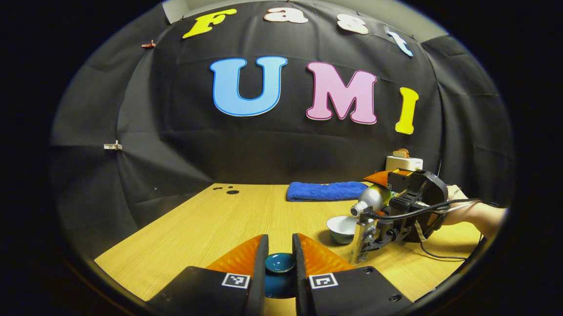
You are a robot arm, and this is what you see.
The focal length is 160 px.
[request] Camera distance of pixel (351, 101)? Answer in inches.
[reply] The depth at pixel (351, 101) is 24.6 inches.
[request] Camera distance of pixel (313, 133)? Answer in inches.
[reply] The depth at pixel (313, 133) is 26.1 inches.
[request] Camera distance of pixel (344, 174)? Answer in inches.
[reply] The depth at pixel (344, 174) is 28.5 inches.
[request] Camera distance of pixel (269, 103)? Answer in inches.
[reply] The depth at pixel (269, 103) is 23.8 inches.
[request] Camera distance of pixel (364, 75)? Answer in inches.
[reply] The depth at pixel (364, 75) is 23.5 inches.
